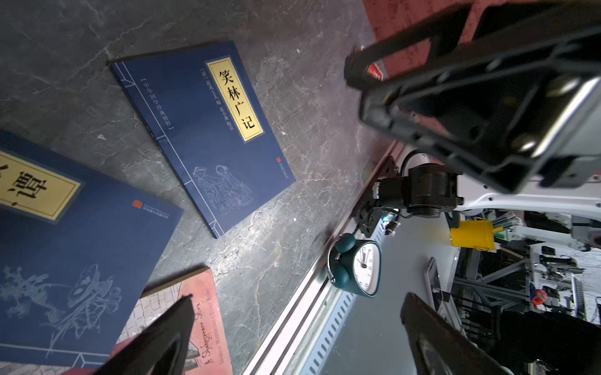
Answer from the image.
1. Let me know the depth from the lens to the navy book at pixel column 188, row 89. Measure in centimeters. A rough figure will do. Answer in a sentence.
The depth of the navy book at pixel column 188, row 89 is 23 cm.
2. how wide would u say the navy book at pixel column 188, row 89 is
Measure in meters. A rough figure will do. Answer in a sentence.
The estimated width of the navy book at pixel column 188, row 89 is 0.13 m.
